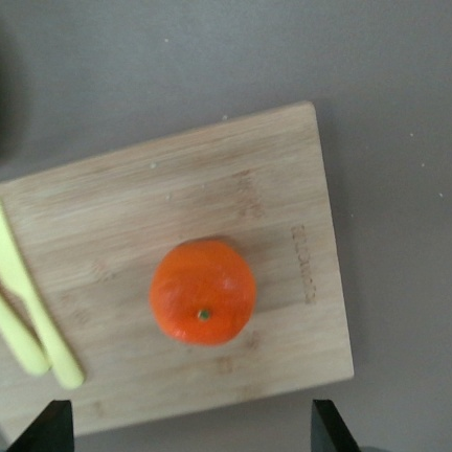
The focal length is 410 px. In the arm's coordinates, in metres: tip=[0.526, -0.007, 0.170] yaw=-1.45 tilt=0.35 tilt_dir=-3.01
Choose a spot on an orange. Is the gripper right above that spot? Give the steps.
Orange: at (202, 287)
Going straight down, the gripper lands at: (200, 283)
Error right in the picture ≈ 0.001 m
Error up in the picture ≈ -0.003 m
Picture right, in the arm's axes = (cos(yaw), sin(yaw)) = (cos(-1.45), sin(-1.45)) = (0.121, -0.993)
Picture up, in the arm's axes = (-sin(yaw), cos(yaw)) = (0.993, 0.121)
Move = error right · picture right + error up · picture up = 0.001 · (0.121, -0.993) + (-0.003) · (0.993, 0.121) = (-0.003, -0.001) m
Target = tip + move = (0.526, -0.007) + (-0.003, -0.001) = (0.523, -0.008) m
Length of the move = √((-0.003)² + (-0.001)²) = 0.003 m
Lined up (within 0.02 m)? 0.003 < 0.02, so yes
